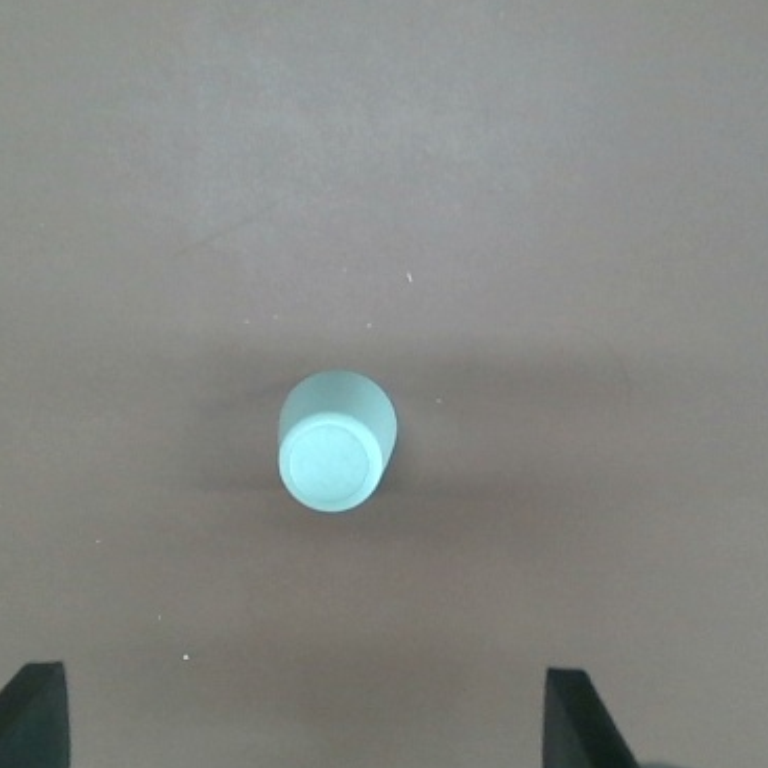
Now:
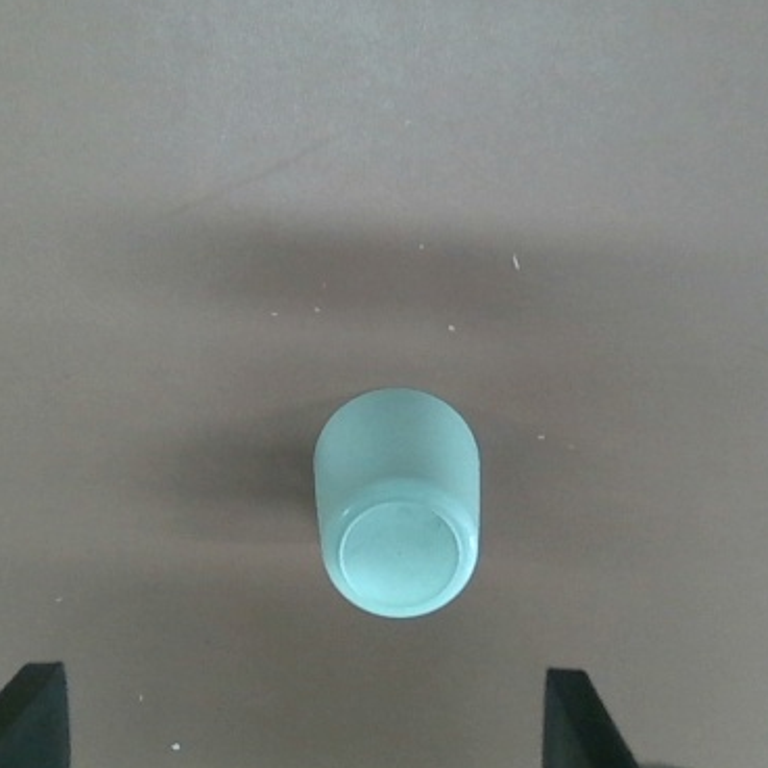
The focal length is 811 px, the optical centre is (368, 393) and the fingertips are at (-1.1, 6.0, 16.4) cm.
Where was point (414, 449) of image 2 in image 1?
[341, 397]
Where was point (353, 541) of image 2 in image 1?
[298, 455]
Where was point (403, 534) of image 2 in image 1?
[332, 449]
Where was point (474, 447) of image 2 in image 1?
[390, 407]
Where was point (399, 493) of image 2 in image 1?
[327, 421]
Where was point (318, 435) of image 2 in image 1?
[282, 405]
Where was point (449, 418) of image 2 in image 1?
[370, 385]
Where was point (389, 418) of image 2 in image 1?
[327, 385]
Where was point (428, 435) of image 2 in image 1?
[352, 390]
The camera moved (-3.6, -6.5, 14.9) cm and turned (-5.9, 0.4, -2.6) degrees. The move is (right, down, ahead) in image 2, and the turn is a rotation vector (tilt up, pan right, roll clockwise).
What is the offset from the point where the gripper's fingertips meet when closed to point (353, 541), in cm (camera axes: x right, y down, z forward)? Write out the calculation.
In image 1: (298, 455)
Lens distortion: small
With the camera's turn undone = (298, 455) rotated by (5.9, -0.4, 2.6) degrees = (292, 368)
Parallax in y = 368 − 541 = -173 px
Pixels from centre = 368 − 393 = -25 px
Depth = (focal length × move down − pixels from centre × move ahead) ÷ parallax = (811 × (-6.5) − (-25) × 14.9) ÷ (-173) = (-5271.5 − (-372.5)) ÷ (-173) = -4899 ÷ (-173) = 28.3 cm
Right of the camera = (x − centre x) × depth ÷ focal length = (353 − 368) × 28.3 ÷ 811 = -0.5 cm
Down from the camera = (y − centre y) × depth ÷ focal length = (541 − 393) × 28.3 ÷ 811 = 5.2 cm
Offset = (right, down, depth) − fingertips = (-0.5, 5.2, 28.3) − (-1.1, 6.0, 16.4) = (0.6, -0.8, 11.9) cm
Would the fingertips close on that exact spot? no
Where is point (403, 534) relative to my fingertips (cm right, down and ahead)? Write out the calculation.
In image 1: (332, 449)
Lens distortion: small
With the camera's turn undone = (332, 449) rotated by (5.9, -0.4, 2.6) degrees = (326, 364)
Parallax in y = 364 − 534 = -170 px
Pixels from centre = 364 − 393 = -29 px
Depth = (focal length × move down − pixels from centre × move ahead) ÷ parallax = (811 × (-6.5) − (-29) × 14.9) ÷ (-170) = (-5271.5 − (-432.1)) ÷ (-170) = -4839.4 ÷ (-170) = 28.5 cm
Right of the camera = (x − centre x) × depth ÷ focal length = (403 − 368) × 28.5 ÷ 811 = 1.2 cm
Down from the camera = (y − centre y) × depth ÷ focal length = (534 − 393) × 28.5 ÷ 811 = 5.0 cm
Offset = (right, down, depth) − fingertips = (1.2, 5.0, 28.5) − (-1.1, 6.0, 16.4) = (2.3, -1.0, 12.1) cm
Would the fingertips close on that exact spot? no
